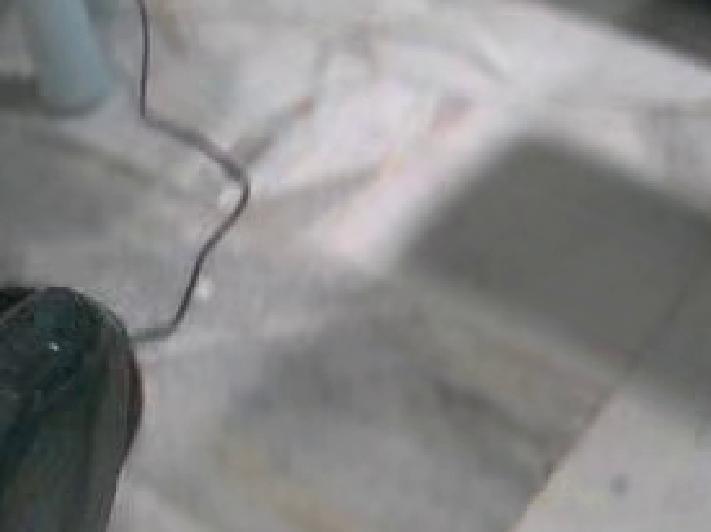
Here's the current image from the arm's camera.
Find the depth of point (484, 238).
106.2cm
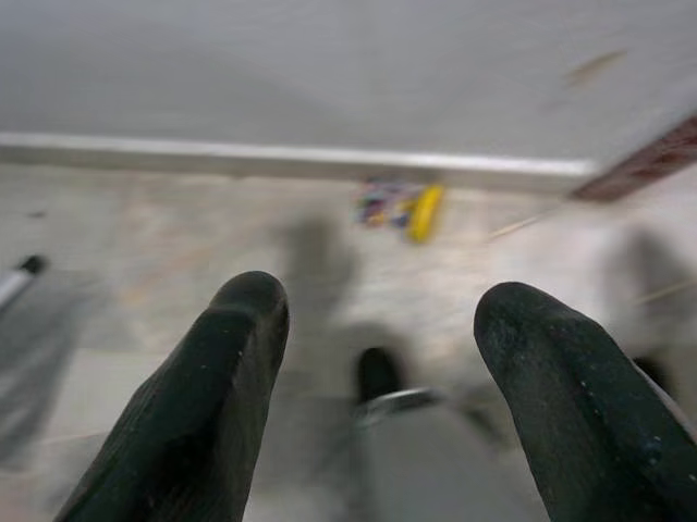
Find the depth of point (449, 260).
65.6cm
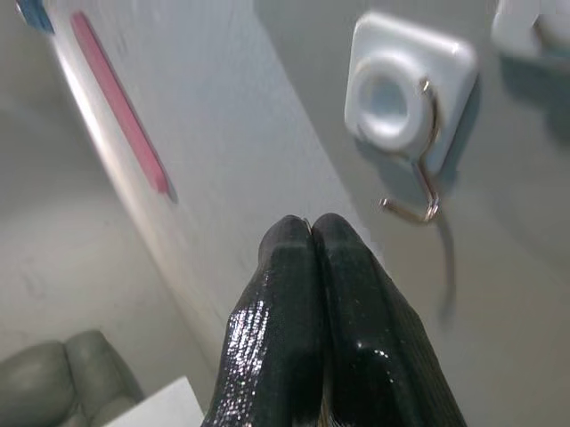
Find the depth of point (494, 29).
8.4cm
